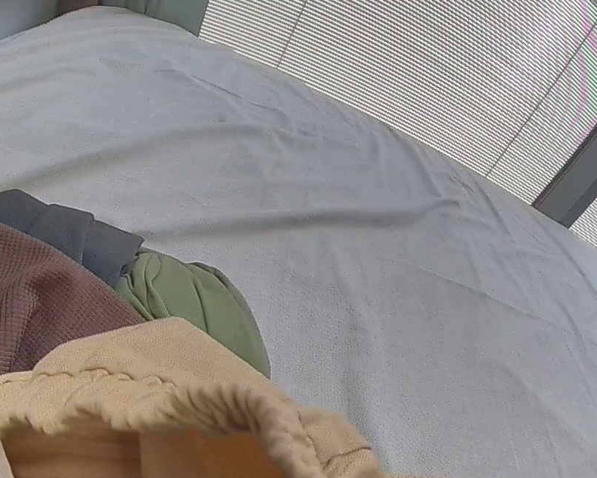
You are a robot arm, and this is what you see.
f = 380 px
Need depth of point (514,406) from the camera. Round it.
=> Around 35 cm.
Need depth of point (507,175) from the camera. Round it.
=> Around 128 cm.
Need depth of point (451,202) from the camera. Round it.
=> Around 74 cm.
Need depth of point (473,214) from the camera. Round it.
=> Around 76 cm.
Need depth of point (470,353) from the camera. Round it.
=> Around 39 cm.
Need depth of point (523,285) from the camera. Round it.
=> Around 60 cm.
